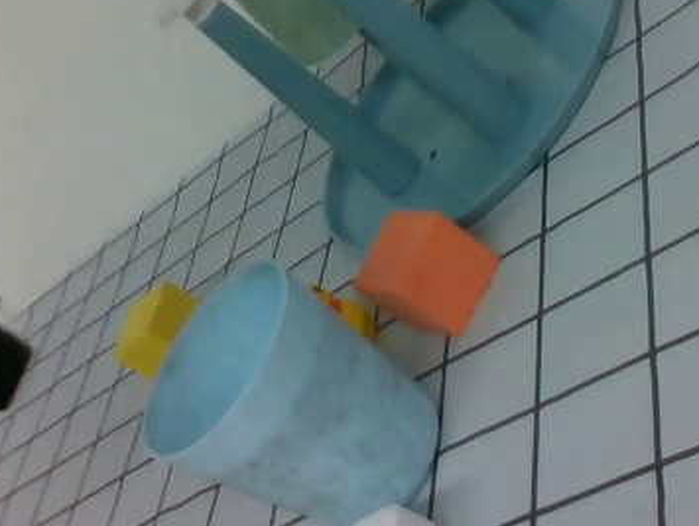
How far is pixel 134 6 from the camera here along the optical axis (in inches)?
25.32

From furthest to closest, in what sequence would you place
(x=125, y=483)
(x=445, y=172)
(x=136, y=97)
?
(x=136, y=97) > (x=125, y=483) > (x=445, y=172)

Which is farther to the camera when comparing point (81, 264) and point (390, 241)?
point (81, 264)

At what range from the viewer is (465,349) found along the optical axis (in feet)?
1.374

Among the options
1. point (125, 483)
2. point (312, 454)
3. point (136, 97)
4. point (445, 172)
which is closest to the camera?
point (312, 454)

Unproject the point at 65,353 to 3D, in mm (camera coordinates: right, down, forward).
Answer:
(-170, 54, 728)

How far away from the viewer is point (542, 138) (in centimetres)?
43.7

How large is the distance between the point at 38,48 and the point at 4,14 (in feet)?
0.085

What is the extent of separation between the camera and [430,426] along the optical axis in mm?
401

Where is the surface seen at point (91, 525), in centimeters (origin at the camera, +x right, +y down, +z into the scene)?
(-12.1, 12.3, 57.7)

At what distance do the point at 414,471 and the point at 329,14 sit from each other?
7.69 inches

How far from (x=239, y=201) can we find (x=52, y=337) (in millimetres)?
190

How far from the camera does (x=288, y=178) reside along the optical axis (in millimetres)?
612

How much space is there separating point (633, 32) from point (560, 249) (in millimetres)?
95

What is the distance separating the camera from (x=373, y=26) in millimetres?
441

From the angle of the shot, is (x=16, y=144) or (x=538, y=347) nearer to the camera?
(x=538, y=347)

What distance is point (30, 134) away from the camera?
0.717 m

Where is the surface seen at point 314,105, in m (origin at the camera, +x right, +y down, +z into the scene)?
(-0.014, -0.064, 0.480)

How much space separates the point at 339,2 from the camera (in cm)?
43.6

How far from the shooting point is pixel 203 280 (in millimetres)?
627

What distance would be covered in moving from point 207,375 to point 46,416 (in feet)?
1.050

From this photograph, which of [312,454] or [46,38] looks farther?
[46,38]

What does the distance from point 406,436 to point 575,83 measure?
149 mm
